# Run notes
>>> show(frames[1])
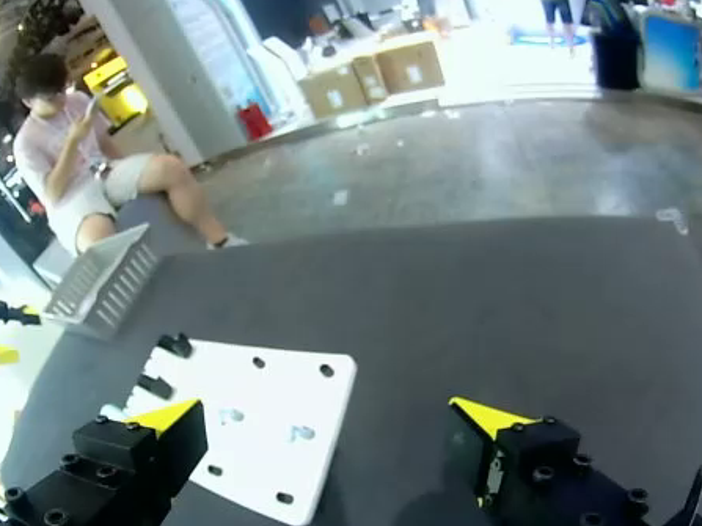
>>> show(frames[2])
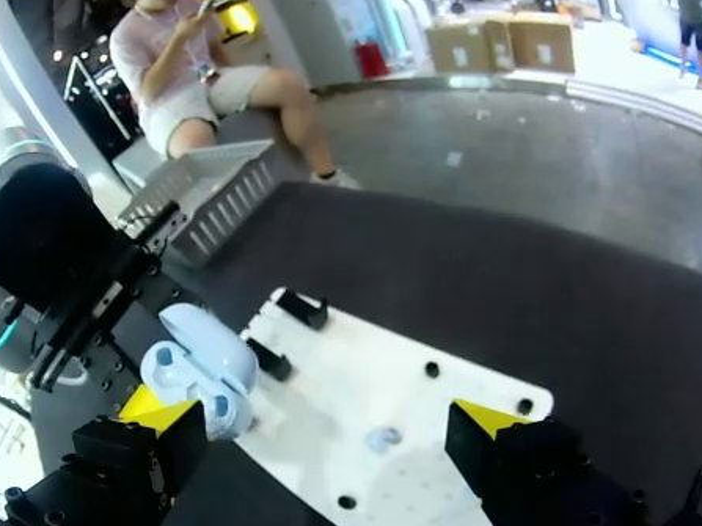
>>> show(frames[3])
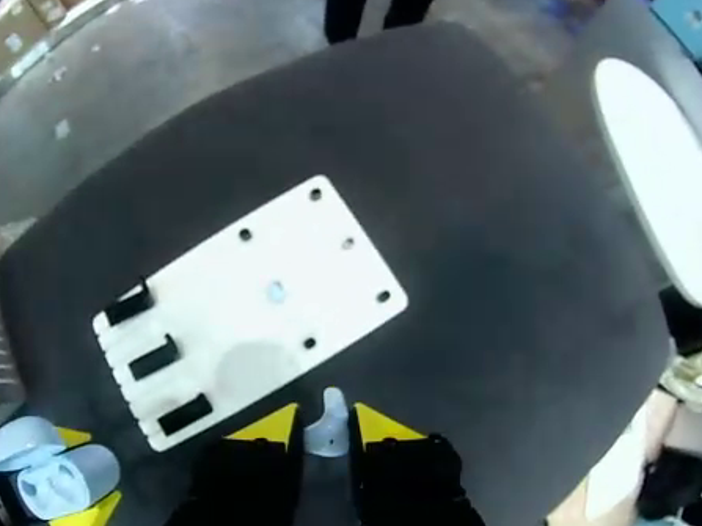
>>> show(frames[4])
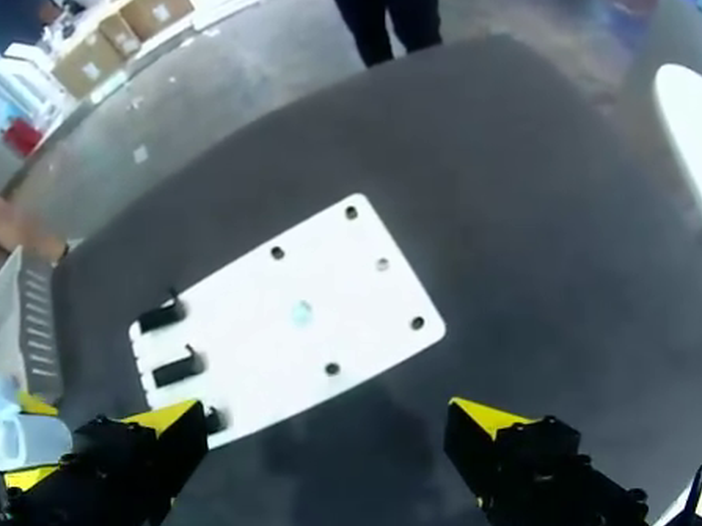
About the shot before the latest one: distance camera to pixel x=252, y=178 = 13.2 inches.
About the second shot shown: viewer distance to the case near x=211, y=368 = 4.5 inches.
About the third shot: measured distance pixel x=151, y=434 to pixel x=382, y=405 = 9.2 inches.
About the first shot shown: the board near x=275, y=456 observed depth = 9.7 inches.
